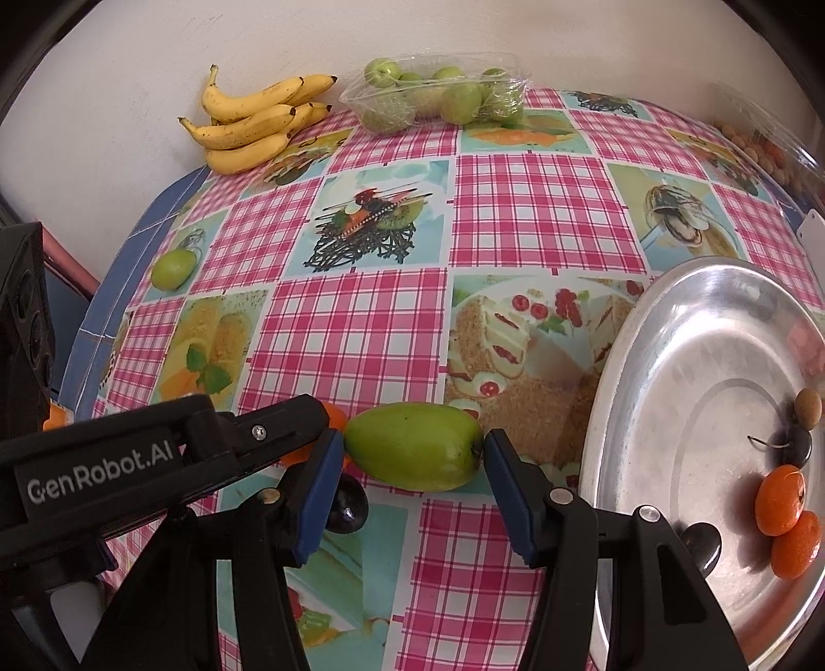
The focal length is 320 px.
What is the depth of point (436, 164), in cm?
22.0
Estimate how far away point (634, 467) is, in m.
0.107
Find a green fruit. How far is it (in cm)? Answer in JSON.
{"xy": [411, 446], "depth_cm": 10.7}
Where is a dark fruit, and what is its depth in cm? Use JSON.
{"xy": [350, 506], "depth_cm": 11.8}
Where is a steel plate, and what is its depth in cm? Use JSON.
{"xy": [671, 397], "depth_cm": 11.3}
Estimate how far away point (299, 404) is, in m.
0.113
